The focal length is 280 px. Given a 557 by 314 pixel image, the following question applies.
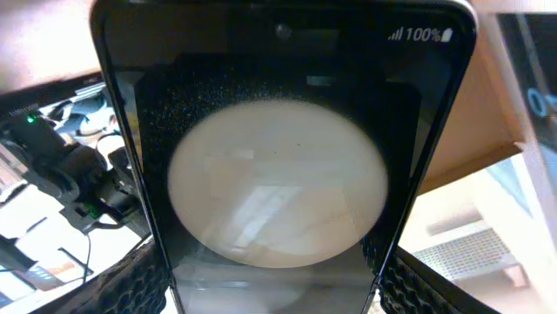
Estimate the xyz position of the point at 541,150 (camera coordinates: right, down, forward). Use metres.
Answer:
(0.816, -0.022, 0.869)

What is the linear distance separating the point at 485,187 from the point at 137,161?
2.066m

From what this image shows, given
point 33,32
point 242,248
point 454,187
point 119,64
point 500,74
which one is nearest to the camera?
point 119,64

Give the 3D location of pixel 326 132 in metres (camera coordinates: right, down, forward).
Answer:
(0.011, -0.006, 0.068)

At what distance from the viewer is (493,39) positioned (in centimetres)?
73.5

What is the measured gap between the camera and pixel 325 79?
6.2 centimetres

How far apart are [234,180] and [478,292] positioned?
2.494 meters

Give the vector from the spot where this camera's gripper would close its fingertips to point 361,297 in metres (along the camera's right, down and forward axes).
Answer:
(0.030, 0.015, 0.003)

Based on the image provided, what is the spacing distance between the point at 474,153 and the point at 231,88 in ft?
3.317

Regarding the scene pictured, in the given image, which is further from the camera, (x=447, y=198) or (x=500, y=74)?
(x=447, y=198)

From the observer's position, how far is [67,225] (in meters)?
0.469

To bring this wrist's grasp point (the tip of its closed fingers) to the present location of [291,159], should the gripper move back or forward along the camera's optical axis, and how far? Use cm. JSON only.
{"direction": "back", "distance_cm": 2.4}

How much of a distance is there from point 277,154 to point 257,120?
0.033 ft

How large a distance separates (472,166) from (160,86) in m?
1.018

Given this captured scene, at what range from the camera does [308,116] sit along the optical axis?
0.066 metres

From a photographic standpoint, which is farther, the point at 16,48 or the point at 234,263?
the point at 16,48

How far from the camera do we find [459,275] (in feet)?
6.507

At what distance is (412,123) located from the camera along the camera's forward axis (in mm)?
66

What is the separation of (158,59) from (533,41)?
949 millimetres

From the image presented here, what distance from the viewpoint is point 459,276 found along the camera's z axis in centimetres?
198.2

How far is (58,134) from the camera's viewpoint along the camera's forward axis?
0.441 metres

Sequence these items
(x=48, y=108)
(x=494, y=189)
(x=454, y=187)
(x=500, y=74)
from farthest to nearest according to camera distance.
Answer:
(x=454, y=187), (x=494, y=189), (x=500, y=74), (x=48, y=108)

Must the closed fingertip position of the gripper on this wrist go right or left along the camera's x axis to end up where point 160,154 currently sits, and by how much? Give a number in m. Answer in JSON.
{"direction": "left", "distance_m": 0.029}

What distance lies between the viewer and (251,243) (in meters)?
0.084

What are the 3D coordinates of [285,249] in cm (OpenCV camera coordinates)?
(0.2, 2.8, 8.5)

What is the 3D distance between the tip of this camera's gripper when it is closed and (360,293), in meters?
0.032
